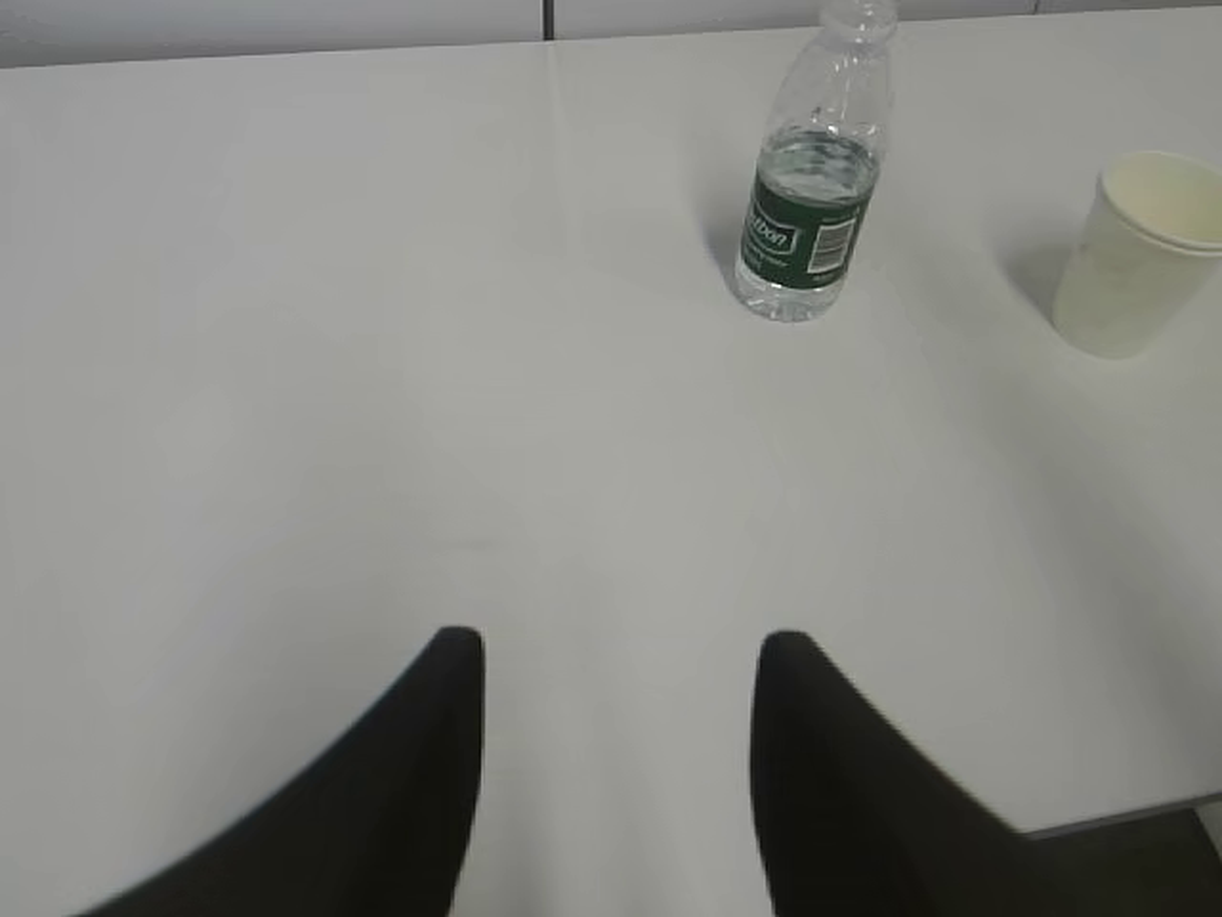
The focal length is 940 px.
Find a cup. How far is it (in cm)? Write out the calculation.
Pixel: (1144, 255)
Endpoints: (1105, 358), (1186, 158)
Size in the image = √((1186 - 1105)² + (358 - 158)²) = 216 px
Physical size ≈ 10.3 cm
Distance from the camera = focal length · physical size / size in the image = 940 · 10.3 / 216 = 44.8 cm
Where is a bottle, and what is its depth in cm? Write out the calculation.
Pixel: (812, 191)
Endpoints: (763, 142), (879, 173)
Size in the image = √((879 - 763)² + (173 - 142)²) = 120 px
Physical size ≈ 5.6 cm
Distance from the camera = focal length · physical size / size in the image = 940 · 5.6 / 120 = 43.9 cm
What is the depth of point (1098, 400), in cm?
48.7
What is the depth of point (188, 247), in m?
0.558
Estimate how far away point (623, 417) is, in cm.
47.9
